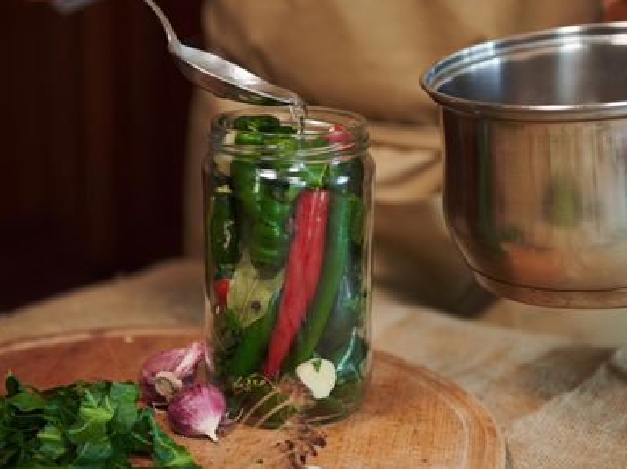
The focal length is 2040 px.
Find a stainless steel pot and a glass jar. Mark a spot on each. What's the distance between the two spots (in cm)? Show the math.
Stainless steel pot: at (602, 161), depth ≈ 95.4 cm
Glass jar: at (287, 261), depth ≈ 101.2 cm
Offset across the image ≈ 15.7 cm
Depth offset = 101.2 − 95.4 = 5.8 cm
Distance = √(offset across the image² + depth offset²) = √(15.7² + 5.8²) = 16.7 cm
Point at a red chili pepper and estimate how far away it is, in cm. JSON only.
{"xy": [298, 273], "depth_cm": 101.5}
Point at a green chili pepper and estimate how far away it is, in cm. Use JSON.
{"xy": [326, 276], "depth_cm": 102.2}
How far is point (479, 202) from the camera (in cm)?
99.2
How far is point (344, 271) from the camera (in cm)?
103.1
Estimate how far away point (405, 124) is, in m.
1.332
